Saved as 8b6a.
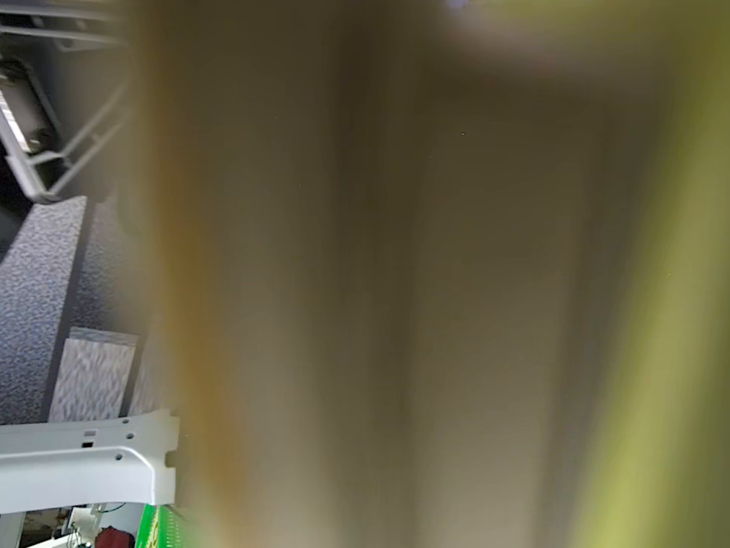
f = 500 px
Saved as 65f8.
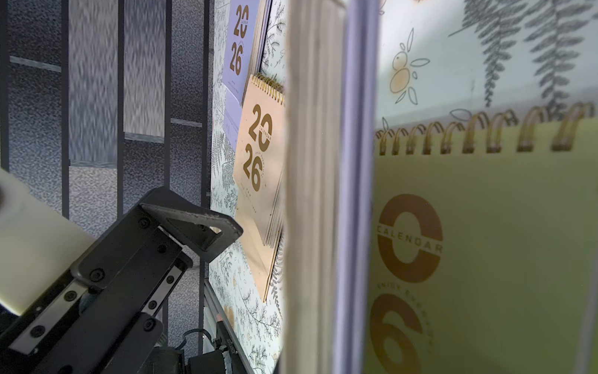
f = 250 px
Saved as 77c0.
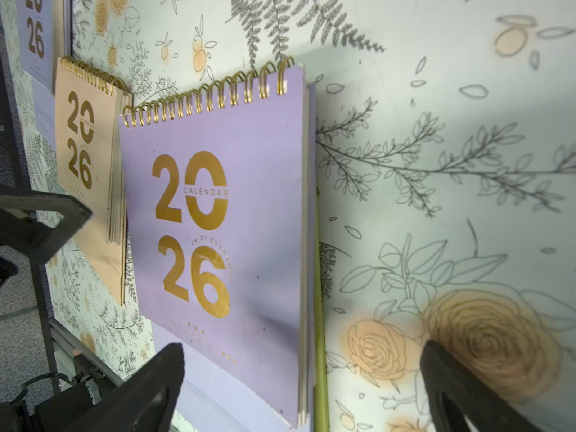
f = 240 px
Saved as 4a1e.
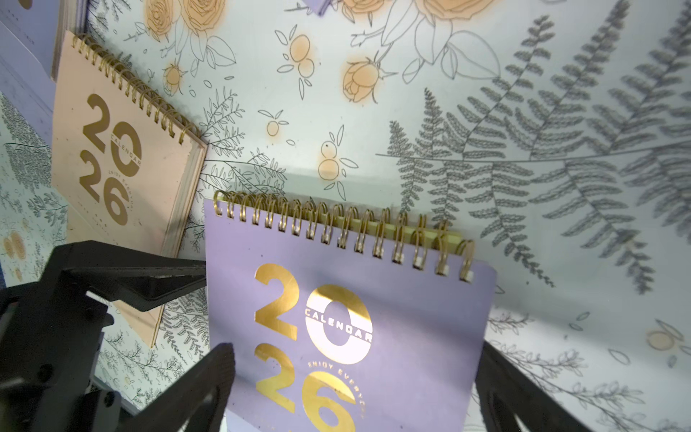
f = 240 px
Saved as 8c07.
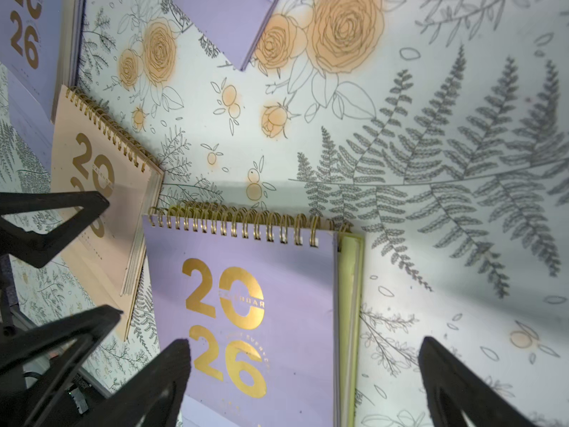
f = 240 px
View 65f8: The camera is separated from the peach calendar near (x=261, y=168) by 26.8 cm.
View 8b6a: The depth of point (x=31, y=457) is 43.1 cm.
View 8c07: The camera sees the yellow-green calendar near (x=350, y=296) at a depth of 11.9 cm.
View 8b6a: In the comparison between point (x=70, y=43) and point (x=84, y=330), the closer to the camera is point (x=70, y=43).
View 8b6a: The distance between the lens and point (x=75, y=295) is 75.0 cm.
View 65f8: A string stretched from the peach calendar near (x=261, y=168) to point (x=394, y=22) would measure 17.2 cm.
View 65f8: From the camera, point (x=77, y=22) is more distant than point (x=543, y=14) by 49.6 cm.
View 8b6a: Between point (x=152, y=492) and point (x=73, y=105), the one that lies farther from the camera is point (x=152, y=492).
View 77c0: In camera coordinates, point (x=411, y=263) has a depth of 9.4 cm.
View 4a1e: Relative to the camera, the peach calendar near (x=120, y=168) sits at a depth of 18.6 cm.
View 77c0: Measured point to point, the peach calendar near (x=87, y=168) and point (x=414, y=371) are 31.6 cm apart.
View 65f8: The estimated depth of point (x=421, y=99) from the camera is 12.1 cm.
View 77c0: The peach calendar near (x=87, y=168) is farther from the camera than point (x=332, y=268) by 13.7 cm.
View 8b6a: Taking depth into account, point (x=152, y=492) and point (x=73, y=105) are 34.6 cm apart.
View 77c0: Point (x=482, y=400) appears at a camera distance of 6.7 cm.
